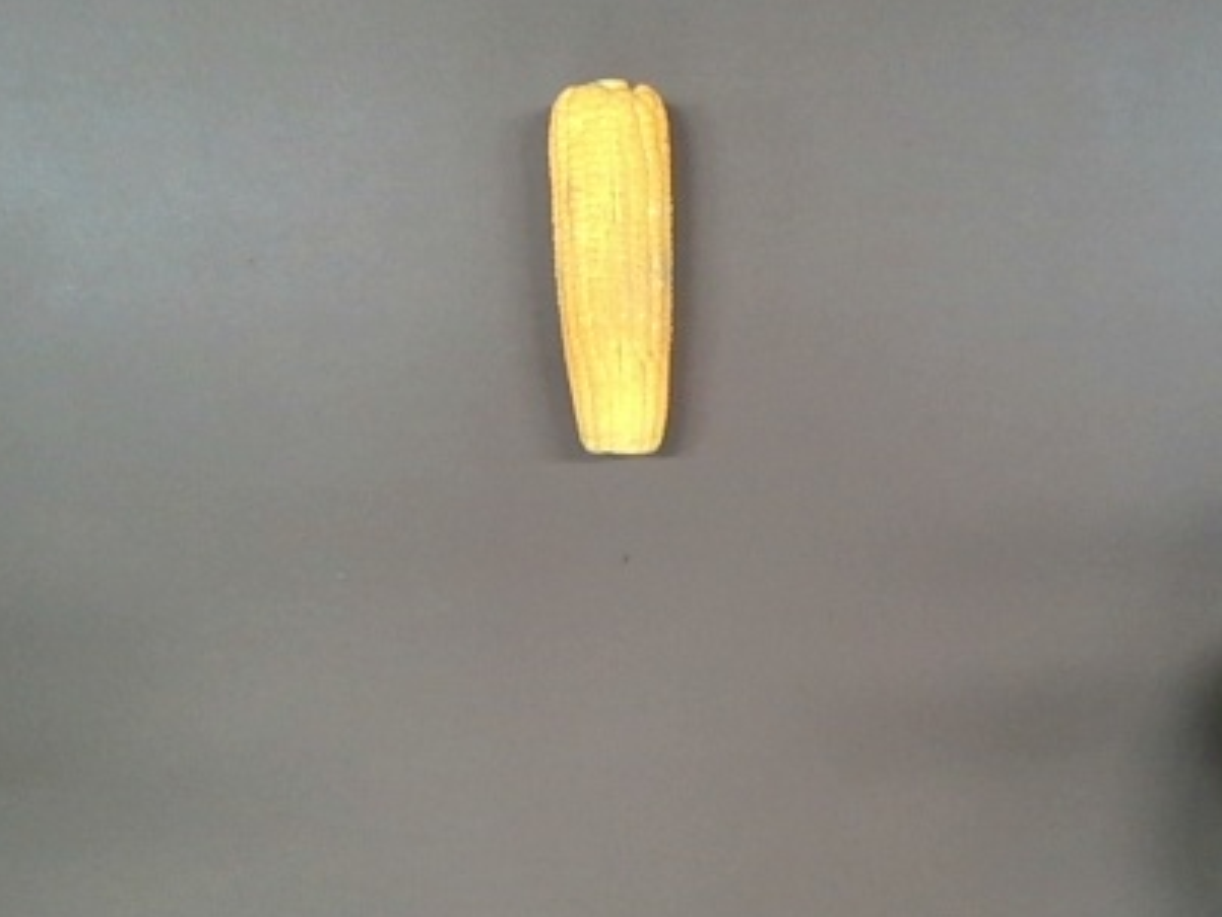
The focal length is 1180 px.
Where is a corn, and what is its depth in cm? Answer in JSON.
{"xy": [611, 269], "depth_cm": 48.6}
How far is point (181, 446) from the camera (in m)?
0.537
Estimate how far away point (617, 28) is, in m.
0.507
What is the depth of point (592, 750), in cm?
57.5
